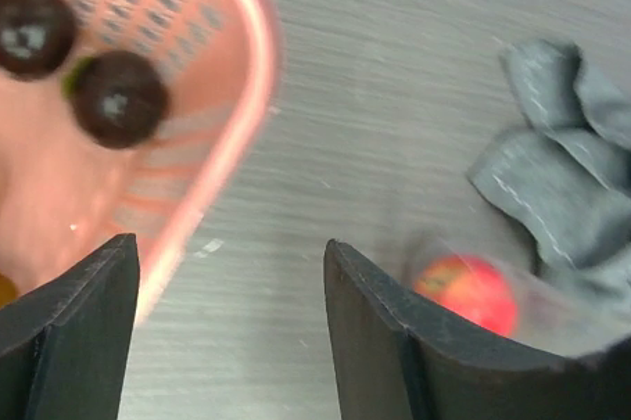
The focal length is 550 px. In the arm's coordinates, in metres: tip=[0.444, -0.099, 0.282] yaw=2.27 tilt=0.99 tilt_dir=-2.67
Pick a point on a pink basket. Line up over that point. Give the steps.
Pink basket: pixel (237, 31)
Going straight down, the gripper lands at: (155, 236)
Error right in the image ≈ 0.036 m
Error up in the image ≈ 0.099 m
Image right, in the arm's axes = (cos(yaw), sin(yaw)) = (cos(2.27), sin(2.27)) = (-0.644, 0.765)
Image up, in the arm's axes = (-sin(yaw), cos(yaw)) = (-0.765, -0.644)
Move = error right * image right + error up * image up = 0.036 * (-0.644, 0.765) + 0.099 * (-0.765, -0.644) = (-0.099, -0.036) m
Target = tip + move = (0.444, -0.099) + (-0.099, -0.036) = (0.345, -0.135) m
Length of the move = sqrt((-0.099)^2 + (-0.036)^2) = 0.105 m
Already lined up (within 0.02 m)? 0.105 >= 0.02, so no
